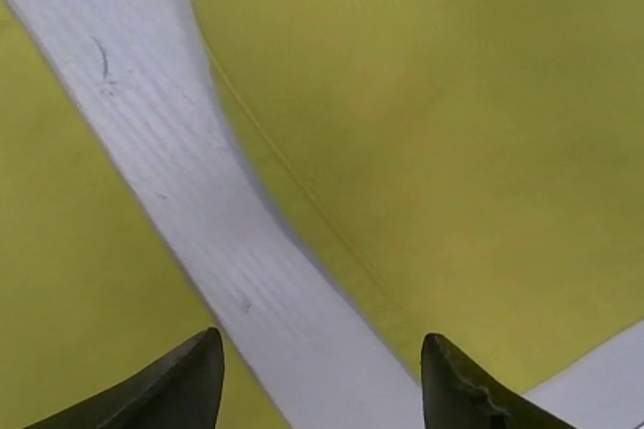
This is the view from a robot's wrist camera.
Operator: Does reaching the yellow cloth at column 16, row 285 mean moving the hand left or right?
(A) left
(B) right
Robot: A
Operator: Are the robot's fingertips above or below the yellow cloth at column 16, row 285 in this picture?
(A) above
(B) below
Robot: B
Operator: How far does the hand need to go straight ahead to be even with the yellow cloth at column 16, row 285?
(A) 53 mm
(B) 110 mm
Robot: A
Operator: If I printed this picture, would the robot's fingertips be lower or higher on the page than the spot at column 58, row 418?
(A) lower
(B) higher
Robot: B
